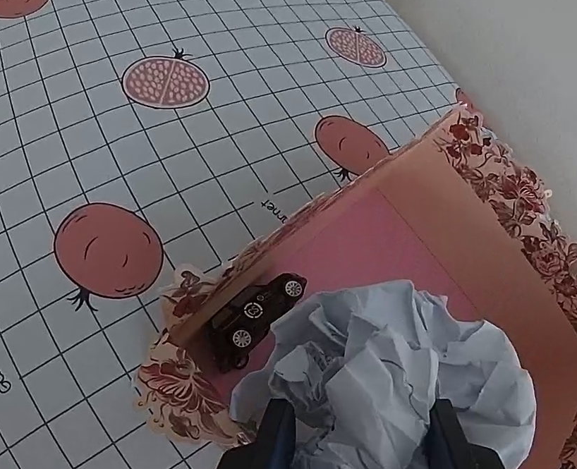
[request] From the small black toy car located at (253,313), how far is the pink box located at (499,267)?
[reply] They're about 19.2 centimeters apart.
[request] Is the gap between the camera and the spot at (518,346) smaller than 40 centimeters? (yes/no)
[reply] Yes.
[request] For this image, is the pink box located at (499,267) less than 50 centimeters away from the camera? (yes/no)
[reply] Yes.
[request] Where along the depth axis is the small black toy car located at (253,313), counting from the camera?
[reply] Roughly 23.7 centimeters from the viewpoint.
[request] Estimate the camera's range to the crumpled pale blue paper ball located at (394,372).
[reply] 10.2 centimeters, roughly.
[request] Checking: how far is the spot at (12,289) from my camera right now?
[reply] The camera is 22.4 centimeters from the spot at (12,289).
